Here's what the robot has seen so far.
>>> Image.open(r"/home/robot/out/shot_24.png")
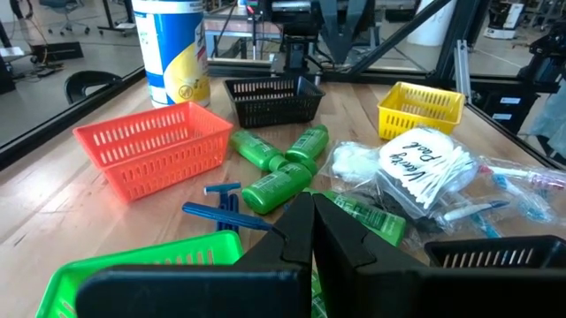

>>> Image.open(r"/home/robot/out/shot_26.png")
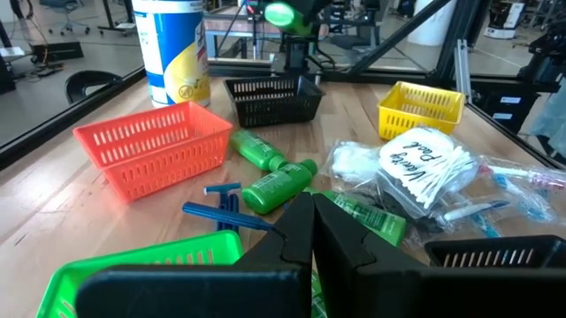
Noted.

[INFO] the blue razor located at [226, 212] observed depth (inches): 11.2
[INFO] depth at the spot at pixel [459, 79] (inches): 25.6
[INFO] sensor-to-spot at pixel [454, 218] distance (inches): 11.3
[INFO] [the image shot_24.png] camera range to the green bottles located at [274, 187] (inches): 12.2
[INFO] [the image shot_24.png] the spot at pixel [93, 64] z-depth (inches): 140.9
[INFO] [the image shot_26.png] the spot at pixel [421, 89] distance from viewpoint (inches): 20.7
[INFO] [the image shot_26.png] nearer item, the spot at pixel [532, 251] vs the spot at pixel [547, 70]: spot at pixel [532, 251]
